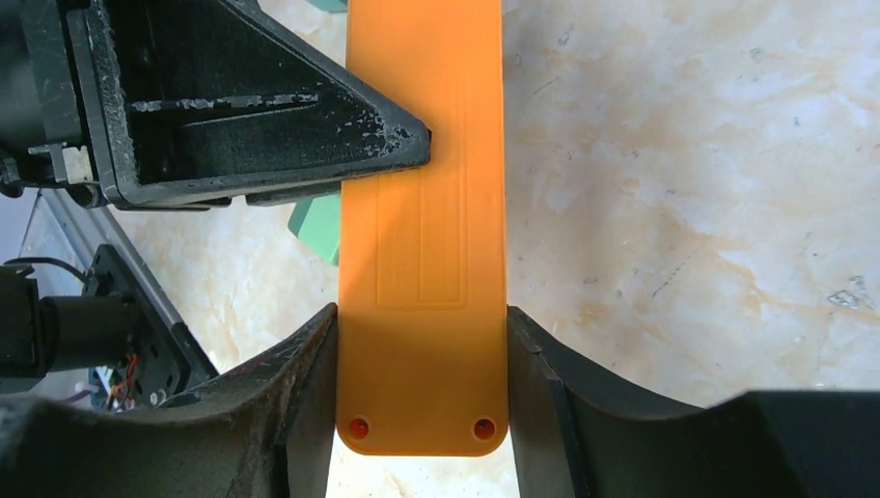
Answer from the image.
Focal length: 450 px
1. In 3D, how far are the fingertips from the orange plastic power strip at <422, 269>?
about 1.0 in
